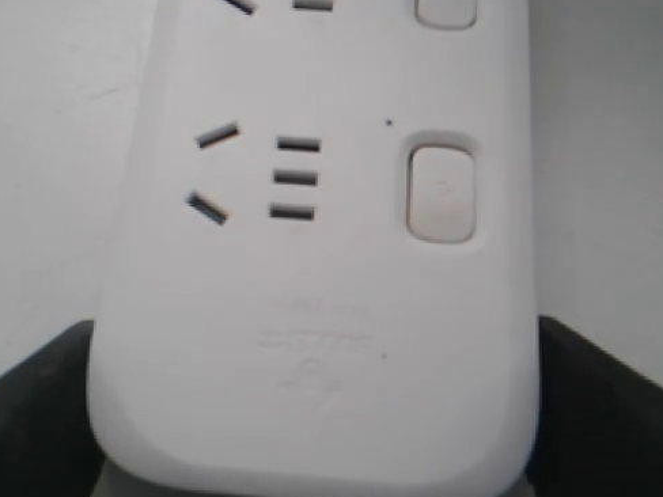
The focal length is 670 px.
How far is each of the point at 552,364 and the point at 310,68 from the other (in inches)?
2.46

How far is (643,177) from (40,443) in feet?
0.431

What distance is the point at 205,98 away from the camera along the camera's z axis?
0.362 ft

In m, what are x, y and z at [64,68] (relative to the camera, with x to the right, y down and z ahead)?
(-0.062, -0.042, 0.151)

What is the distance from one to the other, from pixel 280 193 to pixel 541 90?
0.269ft

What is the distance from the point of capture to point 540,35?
0.161 metres

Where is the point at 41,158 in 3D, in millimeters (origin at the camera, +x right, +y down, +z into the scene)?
(-64, -20, 145)

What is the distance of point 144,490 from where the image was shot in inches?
4.95

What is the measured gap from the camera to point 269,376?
0.096m

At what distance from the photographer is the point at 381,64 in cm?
11.3

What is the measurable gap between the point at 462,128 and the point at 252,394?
0.054 m

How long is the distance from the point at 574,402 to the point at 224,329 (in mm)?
54

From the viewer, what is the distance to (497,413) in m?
0.097

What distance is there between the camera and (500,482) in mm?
96

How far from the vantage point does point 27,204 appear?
0.464ft

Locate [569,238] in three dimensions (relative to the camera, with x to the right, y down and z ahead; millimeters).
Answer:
(51, -2, 146)

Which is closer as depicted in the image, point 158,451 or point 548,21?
point 158,451

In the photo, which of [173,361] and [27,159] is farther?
[27,159]

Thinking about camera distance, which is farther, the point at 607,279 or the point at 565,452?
the point at 607,279

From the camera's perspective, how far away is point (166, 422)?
0.095m
